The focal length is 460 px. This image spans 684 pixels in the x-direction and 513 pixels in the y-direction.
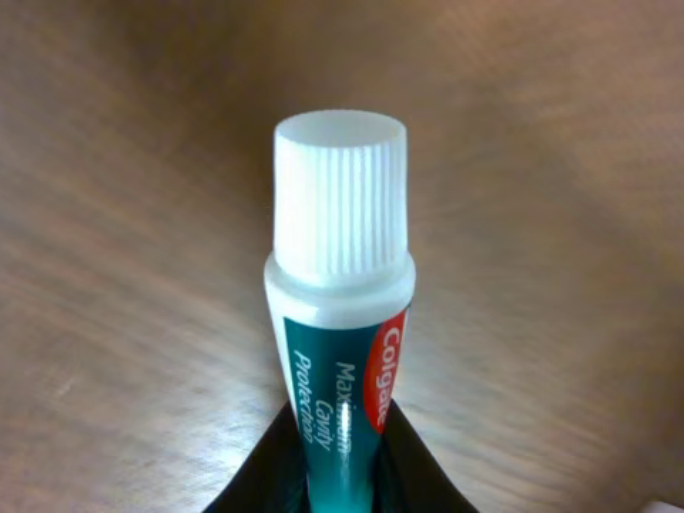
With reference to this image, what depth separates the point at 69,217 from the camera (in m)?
0.100

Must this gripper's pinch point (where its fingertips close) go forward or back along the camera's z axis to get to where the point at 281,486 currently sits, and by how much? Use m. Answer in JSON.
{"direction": "back", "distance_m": 0.033}

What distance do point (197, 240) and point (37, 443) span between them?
71 mm

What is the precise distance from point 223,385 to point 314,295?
0.076 meters

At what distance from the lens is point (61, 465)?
0.124 m

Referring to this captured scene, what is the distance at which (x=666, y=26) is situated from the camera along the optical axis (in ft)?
0.371

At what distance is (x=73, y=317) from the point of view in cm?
10.9

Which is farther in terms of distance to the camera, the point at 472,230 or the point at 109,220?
the point at 472,230

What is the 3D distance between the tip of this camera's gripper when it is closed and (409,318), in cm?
4.4

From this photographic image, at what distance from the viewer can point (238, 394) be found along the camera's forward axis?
0.128m

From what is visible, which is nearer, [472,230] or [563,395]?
[472,230]

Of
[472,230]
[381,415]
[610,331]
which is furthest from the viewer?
[610,331]

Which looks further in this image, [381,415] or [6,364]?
[6,364]

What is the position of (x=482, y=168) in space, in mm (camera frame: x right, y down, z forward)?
(36, -22, 117)

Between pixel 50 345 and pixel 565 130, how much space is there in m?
0.138

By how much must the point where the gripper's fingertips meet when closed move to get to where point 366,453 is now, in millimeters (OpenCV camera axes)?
(4, -2, -20)

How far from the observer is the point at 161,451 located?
0.426 feet

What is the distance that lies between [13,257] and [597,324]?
0.536ft

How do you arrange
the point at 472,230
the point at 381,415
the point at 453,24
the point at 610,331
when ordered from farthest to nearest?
1. the point at 610,331
2. the point at 472,230
3. the point at 453,24
4. the point at 381,415

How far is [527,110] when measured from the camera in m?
0.114

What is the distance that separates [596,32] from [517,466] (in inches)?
5.73

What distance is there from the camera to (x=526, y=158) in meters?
0.119

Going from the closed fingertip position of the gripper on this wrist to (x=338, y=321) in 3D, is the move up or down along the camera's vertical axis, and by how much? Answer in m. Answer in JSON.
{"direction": "up", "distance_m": 0.025}

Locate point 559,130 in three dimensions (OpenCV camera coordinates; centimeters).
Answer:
(5.6, -3.2, 11.8)

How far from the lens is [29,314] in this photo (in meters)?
0.106

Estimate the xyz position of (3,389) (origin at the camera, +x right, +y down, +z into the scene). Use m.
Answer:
(-0.082, 0.032, 0.112)

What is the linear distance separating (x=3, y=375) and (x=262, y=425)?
0.066 metres
